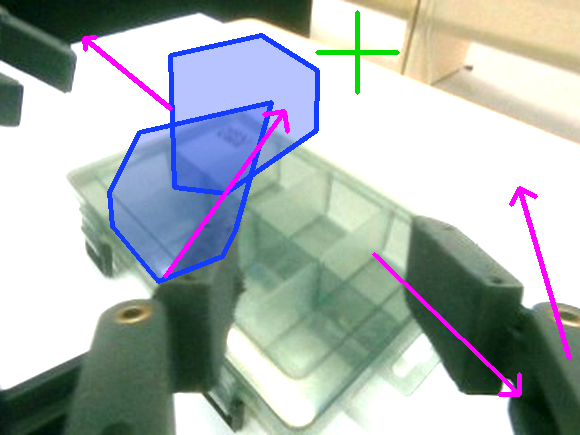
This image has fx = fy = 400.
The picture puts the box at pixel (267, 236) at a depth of 0.22 meters.
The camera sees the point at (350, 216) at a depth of 0.26 meters.
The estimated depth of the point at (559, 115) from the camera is 1.71 meters.
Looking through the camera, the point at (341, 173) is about 0.24 meters away.
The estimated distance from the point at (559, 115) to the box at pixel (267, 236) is 1.96 meters.
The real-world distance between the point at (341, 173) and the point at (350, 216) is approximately 0.03 meters.
